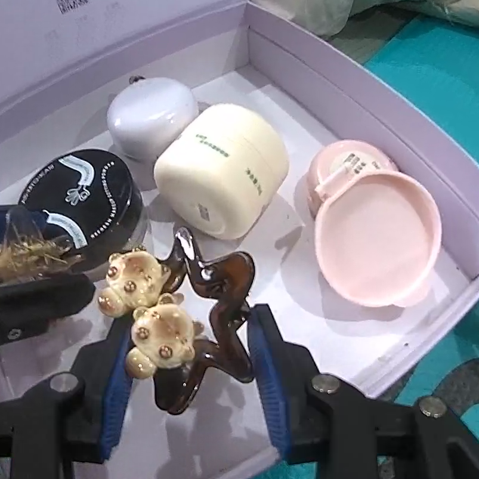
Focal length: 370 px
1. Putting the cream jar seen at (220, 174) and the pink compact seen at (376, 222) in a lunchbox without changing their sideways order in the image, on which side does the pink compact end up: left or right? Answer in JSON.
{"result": "right"}
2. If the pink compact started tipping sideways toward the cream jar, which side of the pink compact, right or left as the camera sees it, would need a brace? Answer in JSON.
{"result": "left"}
